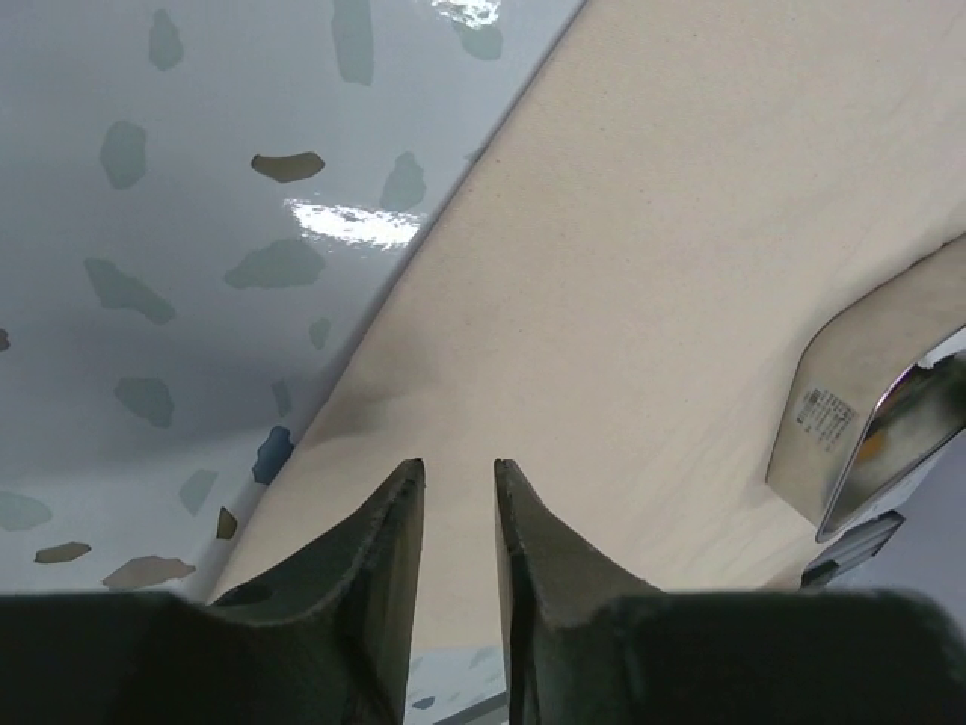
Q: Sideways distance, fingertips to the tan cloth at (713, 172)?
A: 0.079 m to the right
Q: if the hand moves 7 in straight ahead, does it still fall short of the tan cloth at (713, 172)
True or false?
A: False
